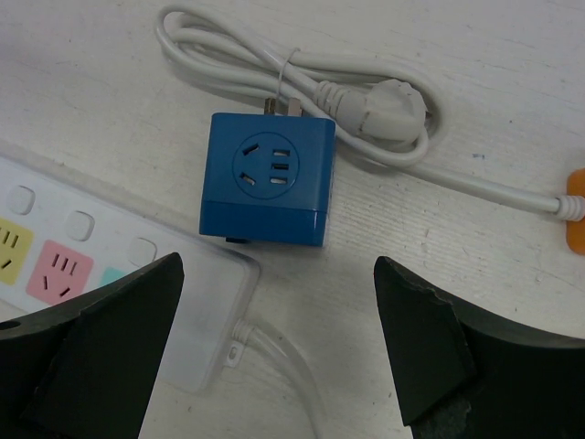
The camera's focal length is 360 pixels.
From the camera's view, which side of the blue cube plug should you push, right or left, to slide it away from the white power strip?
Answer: left
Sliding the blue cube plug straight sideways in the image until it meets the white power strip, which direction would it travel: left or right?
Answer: left
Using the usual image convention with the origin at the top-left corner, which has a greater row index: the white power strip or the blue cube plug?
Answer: the white power strip
